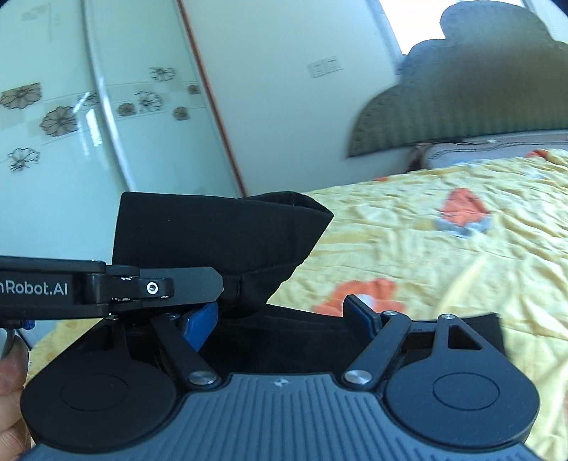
larger camera distance the spot at pixel (351,101) or the spot at pixel (390,190): The spot at pixel (351,101)
depth of the spot at pixel (379,142): 127.0 centimetres
camera-to-spot at pixel (264,437) distance: 3.9 centimetres
depth at the spot at pixel (284,98): 138.9 centimetres
the spot at pixel (390,190) ↔ the spot at pixel (351,101) distance: 91.9 centimetres
the spot at pixel (148,59) camera distance: 106.5 centimetres
